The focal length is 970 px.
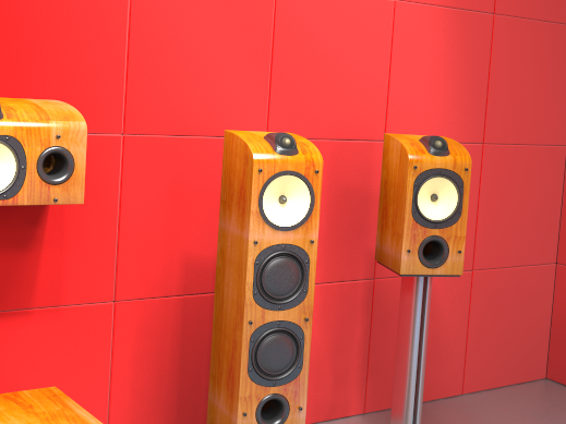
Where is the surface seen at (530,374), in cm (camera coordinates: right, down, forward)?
(104, 68, 405)

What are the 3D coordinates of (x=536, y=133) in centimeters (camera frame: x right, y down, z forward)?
(103, -32, 386)

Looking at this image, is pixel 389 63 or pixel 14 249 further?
pixel 389 63

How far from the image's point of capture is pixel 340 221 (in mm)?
3363

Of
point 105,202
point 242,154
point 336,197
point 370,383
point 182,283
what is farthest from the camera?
point 370,383

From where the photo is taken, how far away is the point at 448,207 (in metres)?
2.88

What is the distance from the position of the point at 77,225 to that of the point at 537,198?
1964 mm

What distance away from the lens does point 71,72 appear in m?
2.74

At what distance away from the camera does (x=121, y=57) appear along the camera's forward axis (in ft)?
9.25

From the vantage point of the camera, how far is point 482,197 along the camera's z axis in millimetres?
3739

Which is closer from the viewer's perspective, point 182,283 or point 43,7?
point 43,7

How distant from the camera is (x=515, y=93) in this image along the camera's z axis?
12.3 ft

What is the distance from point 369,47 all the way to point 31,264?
4.43ft

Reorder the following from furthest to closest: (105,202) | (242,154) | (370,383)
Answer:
(370,383) > (105,202) > (242,154)

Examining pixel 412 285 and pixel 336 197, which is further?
pixel 336 197

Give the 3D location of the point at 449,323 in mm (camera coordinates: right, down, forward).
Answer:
(647, 430, 3738)

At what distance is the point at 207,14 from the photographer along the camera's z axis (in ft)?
9.69

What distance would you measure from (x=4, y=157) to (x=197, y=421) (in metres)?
1.15

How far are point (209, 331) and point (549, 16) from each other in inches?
73.8

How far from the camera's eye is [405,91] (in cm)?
344

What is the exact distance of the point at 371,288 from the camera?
349 centimetres

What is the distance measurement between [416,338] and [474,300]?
92cm

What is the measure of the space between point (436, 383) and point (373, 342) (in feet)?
1.28
